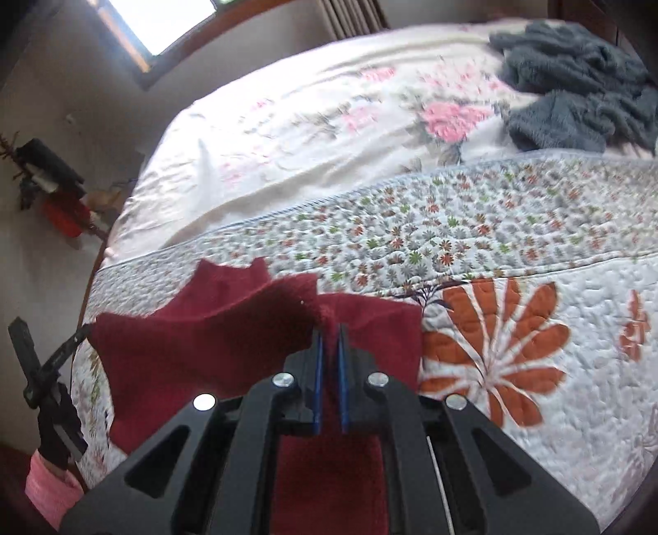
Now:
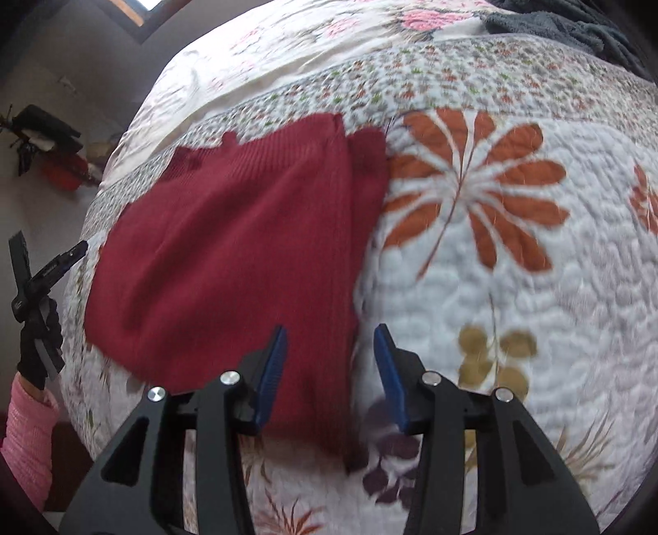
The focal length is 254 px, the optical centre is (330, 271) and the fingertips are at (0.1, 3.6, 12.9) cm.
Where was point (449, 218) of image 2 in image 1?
[475, 400]
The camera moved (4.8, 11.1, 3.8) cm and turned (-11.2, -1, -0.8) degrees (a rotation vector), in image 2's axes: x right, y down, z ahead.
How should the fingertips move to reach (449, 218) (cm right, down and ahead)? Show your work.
Same point in image 1: (475, 400)
Lens distortion: too large to triangulate
Depth by eye ≈ 14.8 cm
Right of the camera ≈ 7.7 cm
Down from the camera ≈ -3.4 cm
From the fingertips = (right, down, depth) − fingertips = (7.7, -3.4, 14.8) − (0.1, 3.6, 12.9) = (7.6, -7.0, 1.9) cm
Between the fingers? no
